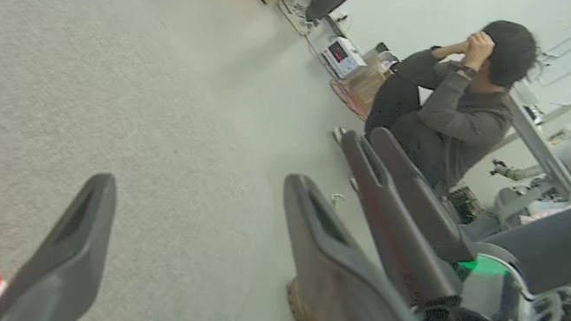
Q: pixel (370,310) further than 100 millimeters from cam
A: no
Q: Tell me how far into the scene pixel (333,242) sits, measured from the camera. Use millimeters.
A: roughly 86 millimeters
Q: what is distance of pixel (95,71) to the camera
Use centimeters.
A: roughly 32.8 centimeters
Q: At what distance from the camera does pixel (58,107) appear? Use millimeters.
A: roughly 268 millimeters
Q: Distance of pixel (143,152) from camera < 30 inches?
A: yes
